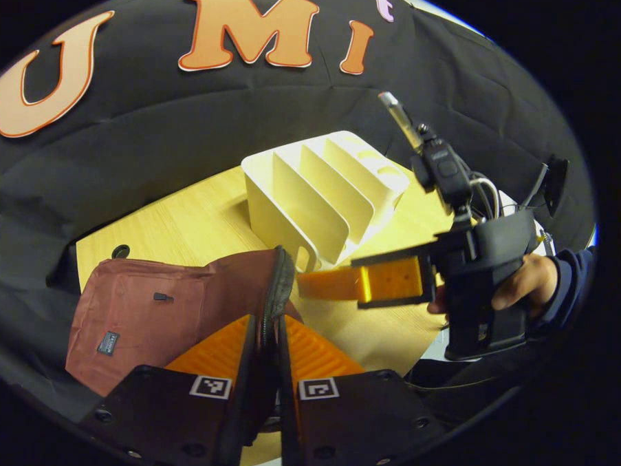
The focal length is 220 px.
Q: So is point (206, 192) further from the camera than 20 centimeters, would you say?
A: Yes
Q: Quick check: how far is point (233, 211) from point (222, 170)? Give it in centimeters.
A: 19.1 centimeters
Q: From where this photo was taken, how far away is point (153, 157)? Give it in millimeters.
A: 399 millimeters
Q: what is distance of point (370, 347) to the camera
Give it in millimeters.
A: 358 millimeters
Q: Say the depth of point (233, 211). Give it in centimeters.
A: 54.8 centimeters
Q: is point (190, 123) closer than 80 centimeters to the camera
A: Yes
